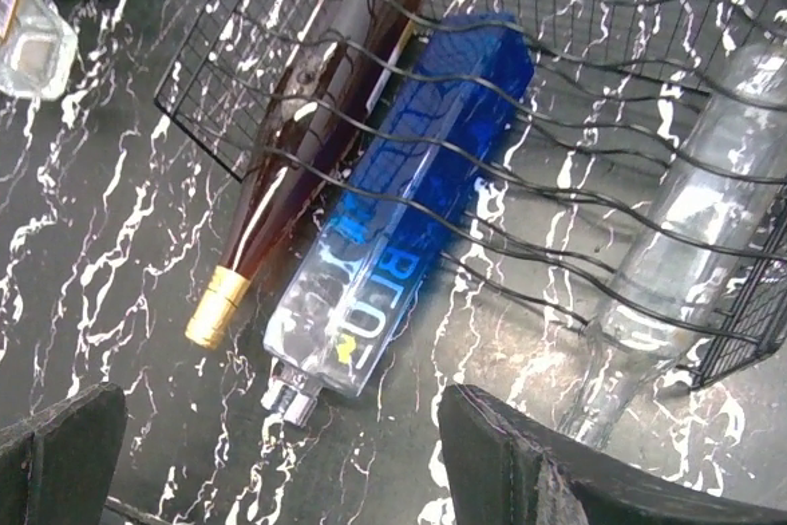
For reaching the dark bottle @ x=333, y=74, does the blue bottle @ x=376, y=248 go up or down in the picture?
up
Where the blue bottle @ x=376, y=248 currently is, that's where the rack @ x=629, y=56 should go; what's the move in the camera's left/right, up/down and forward/back directions? (in millimetres) No need to be exact. Use signs: + is right and up and forward.
-191, -147, -35
in this photo, which way does the rack @ x=629, y=56 have to slide to end up at the dark bottle @ x=333, y=74: right or left?
left
